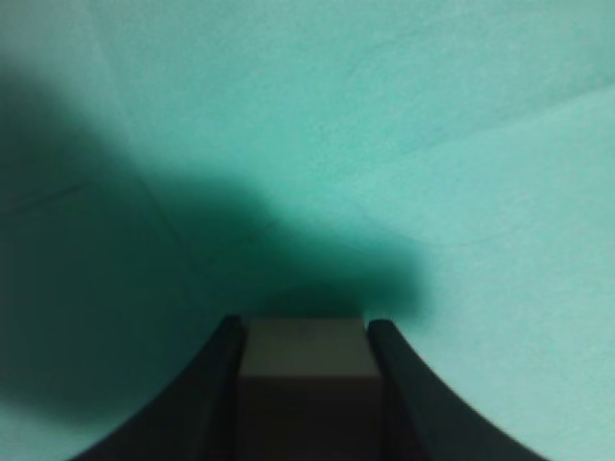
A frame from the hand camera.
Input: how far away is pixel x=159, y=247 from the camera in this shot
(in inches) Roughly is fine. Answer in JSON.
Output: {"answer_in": 5}
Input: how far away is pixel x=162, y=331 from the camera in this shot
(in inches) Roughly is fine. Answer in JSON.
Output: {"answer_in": 5}
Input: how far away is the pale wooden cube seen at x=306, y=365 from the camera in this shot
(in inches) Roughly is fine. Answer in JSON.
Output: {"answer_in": 4}
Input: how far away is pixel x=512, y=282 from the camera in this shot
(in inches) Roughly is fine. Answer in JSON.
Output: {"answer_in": 5}
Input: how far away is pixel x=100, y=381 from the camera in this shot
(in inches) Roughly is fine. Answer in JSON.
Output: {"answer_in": 5}
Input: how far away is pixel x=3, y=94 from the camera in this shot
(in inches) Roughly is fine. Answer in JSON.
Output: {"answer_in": 5}
